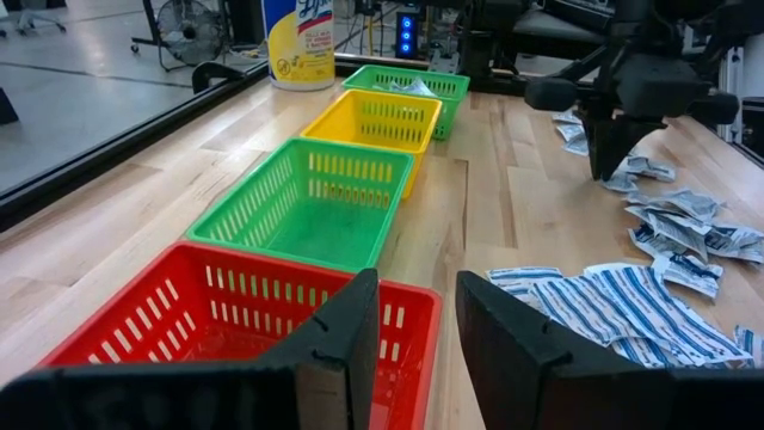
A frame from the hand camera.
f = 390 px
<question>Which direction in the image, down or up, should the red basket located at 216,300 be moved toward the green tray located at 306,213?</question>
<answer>Up</answer>
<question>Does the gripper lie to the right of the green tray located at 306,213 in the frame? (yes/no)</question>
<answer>Yes</answer>
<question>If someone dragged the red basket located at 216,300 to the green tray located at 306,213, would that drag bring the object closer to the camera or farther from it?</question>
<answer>Farther</answer>
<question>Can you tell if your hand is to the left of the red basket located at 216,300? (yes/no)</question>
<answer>No</answer>
